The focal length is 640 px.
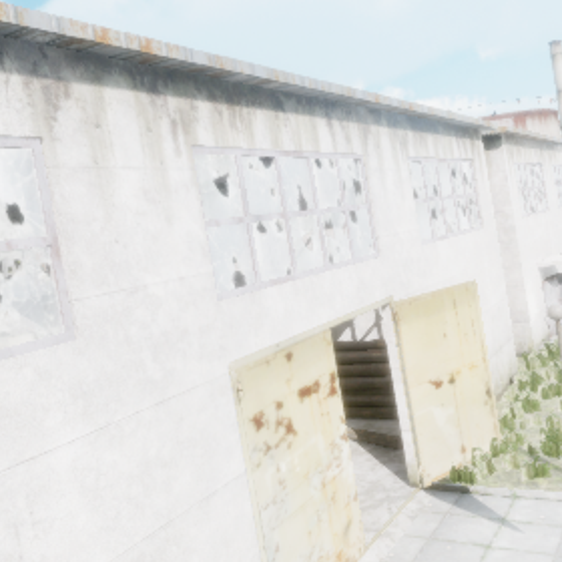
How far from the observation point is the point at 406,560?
10951 millimetres

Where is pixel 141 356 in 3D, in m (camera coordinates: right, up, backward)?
(-1.61, -0.85, -7.18)

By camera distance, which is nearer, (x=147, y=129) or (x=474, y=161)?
(x=147, y=129)

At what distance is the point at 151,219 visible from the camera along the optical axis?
7.56 meters

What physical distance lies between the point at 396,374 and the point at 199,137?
280 inches

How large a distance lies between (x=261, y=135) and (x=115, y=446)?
209 inches

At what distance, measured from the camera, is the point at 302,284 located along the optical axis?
1042 cm

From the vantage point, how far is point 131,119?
7.44 metres

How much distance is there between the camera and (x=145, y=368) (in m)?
7.22

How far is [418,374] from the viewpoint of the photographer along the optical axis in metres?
13.6

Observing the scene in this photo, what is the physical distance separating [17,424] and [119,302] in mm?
1772

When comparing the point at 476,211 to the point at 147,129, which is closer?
the point at 147,129

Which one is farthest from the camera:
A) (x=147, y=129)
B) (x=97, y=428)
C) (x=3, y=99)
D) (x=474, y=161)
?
(x=474, y=161)

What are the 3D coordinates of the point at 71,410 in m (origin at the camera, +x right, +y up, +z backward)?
(-2.12, -1.29, -6.27)

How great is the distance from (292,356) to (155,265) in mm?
3127

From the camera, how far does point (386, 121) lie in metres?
14.3

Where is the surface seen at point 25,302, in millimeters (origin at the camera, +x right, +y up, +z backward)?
(-10132, -809, -24420)

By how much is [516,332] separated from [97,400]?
66.3ft

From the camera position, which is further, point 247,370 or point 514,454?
point 514,454

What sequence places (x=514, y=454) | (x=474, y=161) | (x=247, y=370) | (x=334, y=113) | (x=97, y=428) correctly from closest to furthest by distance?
(x=97, y=428) → (x=247, y=370) → (x=334, y=113) → (x=514, y=454) → (x=474, y=161)

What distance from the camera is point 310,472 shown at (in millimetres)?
9923

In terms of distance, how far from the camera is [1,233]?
21.6 meters

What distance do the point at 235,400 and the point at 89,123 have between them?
400cm
